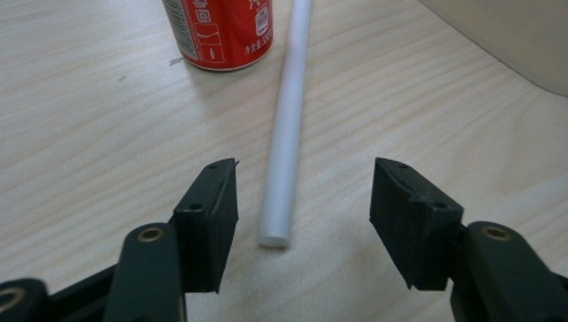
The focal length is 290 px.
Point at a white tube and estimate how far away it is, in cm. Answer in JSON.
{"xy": [279, 189], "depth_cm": 12.0}
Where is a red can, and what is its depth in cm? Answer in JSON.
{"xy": [221, 28], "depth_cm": 13.9}
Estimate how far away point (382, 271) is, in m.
0.110
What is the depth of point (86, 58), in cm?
17.2
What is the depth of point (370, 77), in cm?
16.4
